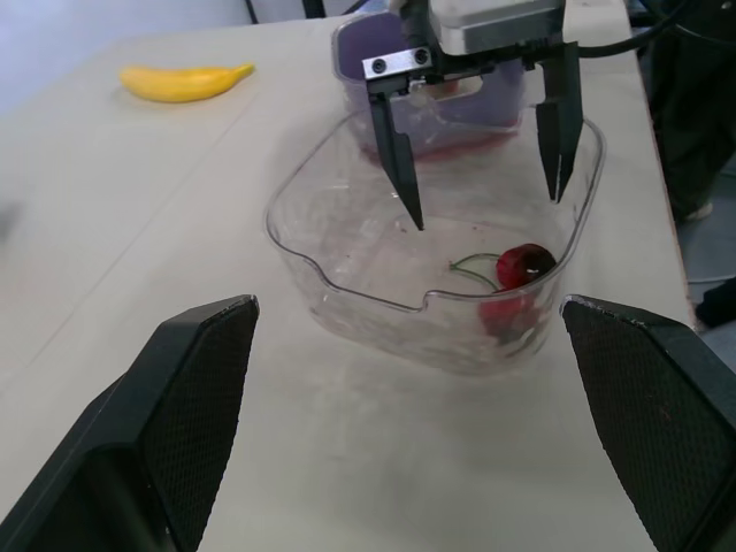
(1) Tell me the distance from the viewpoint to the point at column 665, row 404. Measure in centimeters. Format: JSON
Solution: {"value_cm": 6.6}
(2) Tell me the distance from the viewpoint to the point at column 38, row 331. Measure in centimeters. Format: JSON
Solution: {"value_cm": 31.6}
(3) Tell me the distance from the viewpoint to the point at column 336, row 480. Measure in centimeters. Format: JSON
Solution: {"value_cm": 21.1}
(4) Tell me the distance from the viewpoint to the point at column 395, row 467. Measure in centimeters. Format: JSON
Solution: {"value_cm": 21.1}
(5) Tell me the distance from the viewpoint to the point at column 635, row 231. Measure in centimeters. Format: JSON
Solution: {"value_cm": 28.3}
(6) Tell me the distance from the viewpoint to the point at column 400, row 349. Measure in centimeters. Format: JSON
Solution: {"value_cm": 25.4}
